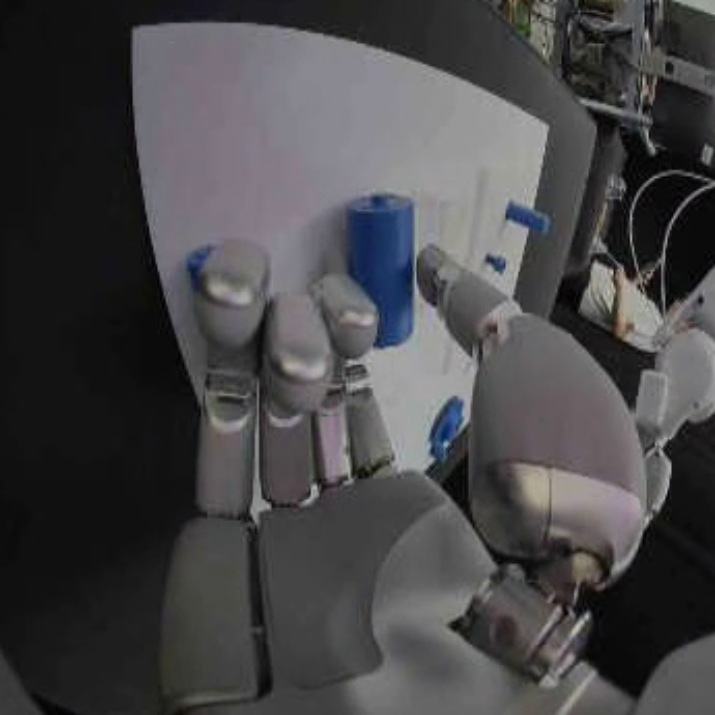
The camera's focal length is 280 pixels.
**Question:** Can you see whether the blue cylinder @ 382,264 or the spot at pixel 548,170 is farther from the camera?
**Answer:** The spot at pixel 548,170 is further.

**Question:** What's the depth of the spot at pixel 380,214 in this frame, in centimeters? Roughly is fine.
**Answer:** Maybe 12 cm.

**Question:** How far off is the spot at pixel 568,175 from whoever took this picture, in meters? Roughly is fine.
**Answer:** 0.34 m, roughly.

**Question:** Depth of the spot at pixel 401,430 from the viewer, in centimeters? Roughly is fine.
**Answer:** Approximately 27 cm.

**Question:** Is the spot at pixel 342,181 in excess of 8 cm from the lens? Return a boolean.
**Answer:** true

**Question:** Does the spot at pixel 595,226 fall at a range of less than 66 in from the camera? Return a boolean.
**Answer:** true

